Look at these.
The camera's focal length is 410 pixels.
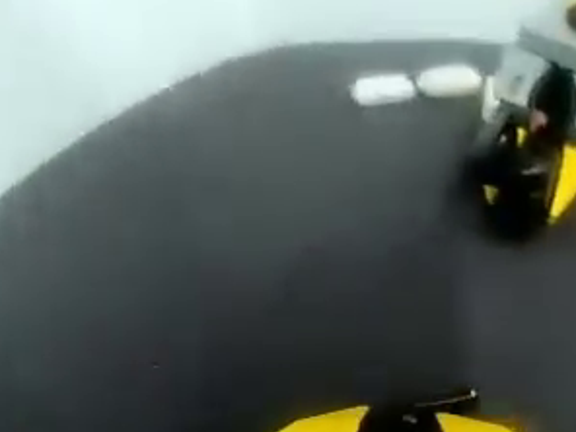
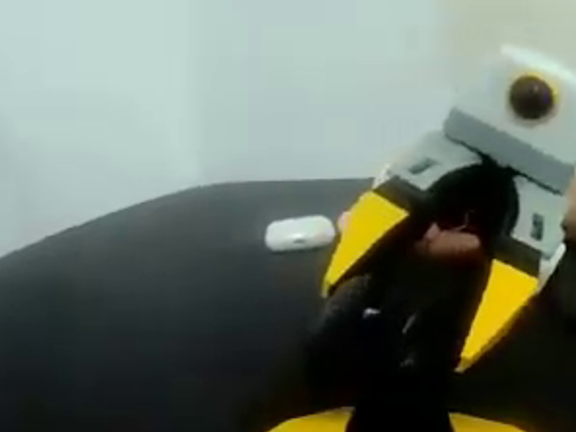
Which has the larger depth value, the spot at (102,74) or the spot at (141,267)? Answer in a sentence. Between the spot at (141,267) and the spot at (102,74), the one that lies farther from the camera is the spot at (102,74).
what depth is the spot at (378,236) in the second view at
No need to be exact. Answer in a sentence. The depth of the spot at (378,236) in the second view is 158 millimeters.
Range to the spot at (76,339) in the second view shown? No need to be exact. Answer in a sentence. The photo places the spot at (76,339) in the second view shown at a depth of 228 millimeters.
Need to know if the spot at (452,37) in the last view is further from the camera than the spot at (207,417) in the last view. yep
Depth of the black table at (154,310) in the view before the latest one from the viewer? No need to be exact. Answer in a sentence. The black table at (154,310) in the view before the latest one lies at roughly 196 millimeters from the camera.
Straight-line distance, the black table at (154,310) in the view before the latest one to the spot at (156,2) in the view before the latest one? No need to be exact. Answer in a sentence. The distance separating the black table at (154,310) in the view before the latest one and the spot at (156,2) in the view before the latest one is roughly 604 millimeters.
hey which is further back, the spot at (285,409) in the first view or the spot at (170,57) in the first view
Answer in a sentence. Seen from the camera, of the spot at (285,409) in the first view and the spot at (170,57) in the first view the further one is the spot at (170,57) in the first view.
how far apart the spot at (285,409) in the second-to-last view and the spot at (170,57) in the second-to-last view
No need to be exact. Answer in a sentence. The direct distance between the spot at (285,409) in the second-to-last view and the spot at (170,57) in the second-to-last view works out to 673 millimeters.
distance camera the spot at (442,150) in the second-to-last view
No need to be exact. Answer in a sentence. The photo places the spot at (442,150) in the second-to-last view at a depth of 274 millimeters.
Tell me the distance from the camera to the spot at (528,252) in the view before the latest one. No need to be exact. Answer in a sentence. The photo places the spot at (528,252) in the view before the latest one at a depth of 170 millimeters.
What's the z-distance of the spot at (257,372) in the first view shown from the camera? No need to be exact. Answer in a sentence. Looking through the camera, the spot at (257,372) in the first view shown is about 152 millimeters away.
